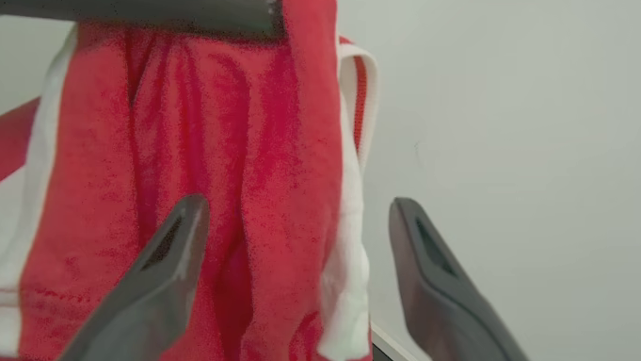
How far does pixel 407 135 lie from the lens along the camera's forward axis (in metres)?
0.66

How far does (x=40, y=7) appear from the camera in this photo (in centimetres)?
10.2

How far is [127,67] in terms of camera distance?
0.11m

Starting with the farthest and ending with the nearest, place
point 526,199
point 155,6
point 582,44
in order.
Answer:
point 526,199, point 582,44, point 155,6

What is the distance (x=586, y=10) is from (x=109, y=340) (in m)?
0.56

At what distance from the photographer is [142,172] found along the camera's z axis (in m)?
0.12

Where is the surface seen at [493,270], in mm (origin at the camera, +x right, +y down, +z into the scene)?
(227, 119, 615)

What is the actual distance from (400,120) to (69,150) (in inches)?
23.26

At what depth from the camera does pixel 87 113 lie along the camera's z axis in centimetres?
10.8

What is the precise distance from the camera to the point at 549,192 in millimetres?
549

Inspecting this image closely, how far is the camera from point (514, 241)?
0.59 metres

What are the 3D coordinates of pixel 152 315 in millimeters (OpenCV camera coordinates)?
(-29, 23, 79)

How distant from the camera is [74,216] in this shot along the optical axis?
0.342ft

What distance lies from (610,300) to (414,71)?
0.37 metres

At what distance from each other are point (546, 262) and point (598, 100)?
0.20 meters

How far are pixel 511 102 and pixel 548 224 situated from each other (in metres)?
0.15

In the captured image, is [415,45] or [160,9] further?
[415,45]

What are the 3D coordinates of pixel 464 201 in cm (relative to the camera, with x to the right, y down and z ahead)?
(19.1, 2.8, 62.4)

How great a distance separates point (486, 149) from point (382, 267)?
23.2cm

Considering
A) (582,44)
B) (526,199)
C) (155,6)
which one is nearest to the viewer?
(155,6)

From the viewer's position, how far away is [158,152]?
115 millimetres

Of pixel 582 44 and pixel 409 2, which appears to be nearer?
pixel 582 44

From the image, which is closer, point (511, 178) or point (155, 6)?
point (155, 6)
